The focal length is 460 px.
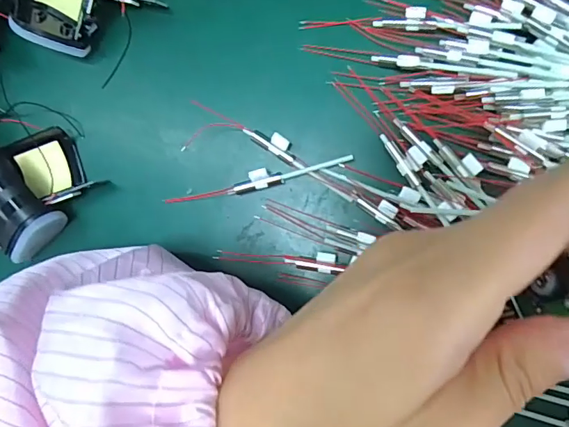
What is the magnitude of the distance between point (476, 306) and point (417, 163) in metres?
0.11

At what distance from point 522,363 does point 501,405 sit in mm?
11

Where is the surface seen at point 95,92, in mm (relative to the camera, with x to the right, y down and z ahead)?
(-95, -61, 230)

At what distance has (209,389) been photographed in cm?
12.9

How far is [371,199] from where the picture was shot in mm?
205

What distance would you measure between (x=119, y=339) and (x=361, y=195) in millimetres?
122

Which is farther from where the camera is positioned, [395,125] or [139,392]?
[395,125]

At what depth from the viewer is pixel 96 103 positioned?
230 mm

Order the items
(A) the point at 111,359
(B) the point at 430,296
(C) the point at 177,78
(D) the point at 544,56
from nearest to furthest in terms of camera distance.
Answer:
(B) the point at 430,296
(A) the point at 111,359
(D) the point at 544,56
(C) the point at 177,78

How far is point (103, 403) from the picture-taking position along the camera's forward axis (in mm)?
114

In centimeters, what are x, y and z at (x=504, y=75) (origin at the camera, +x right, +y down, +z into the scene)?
(9.2, -5.7, 19.0)

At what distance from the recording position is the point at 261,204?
8.45 inches

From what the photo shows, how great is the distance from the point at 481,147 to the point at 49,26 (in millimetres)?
208

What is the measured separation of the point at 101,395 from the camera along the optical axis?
0.11 meters

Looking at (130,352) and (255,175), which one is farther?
(255,175)

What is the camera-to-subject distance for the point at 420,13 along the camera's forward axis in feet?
0.66

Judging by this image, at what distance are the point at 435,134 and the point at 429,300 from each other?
0.391ft

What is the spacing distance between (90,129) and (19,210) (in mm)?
52

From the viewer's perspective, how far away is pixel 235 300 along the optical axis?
15.3cm

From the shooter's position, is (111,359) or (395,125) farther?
(395,125)

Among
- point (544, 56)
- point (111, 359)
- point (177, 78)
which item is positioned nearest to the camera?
point (111, 359)

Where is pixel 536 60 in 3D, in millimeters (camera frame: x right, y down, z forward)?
(105, -64, 191)

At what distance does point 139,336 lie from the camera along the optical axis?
0.417 ft
